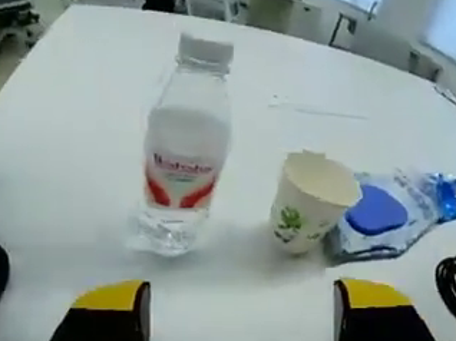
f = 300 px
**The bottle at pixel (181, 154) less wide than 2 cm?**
no

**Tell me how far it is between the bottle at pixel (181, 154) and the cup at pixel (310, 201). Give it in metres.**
about 0.112 m

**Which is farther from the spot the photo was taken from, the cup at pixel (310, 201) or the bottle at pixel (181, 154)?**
the cup

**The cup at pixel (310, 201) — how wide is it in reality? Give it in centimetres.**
about 8.5 cm

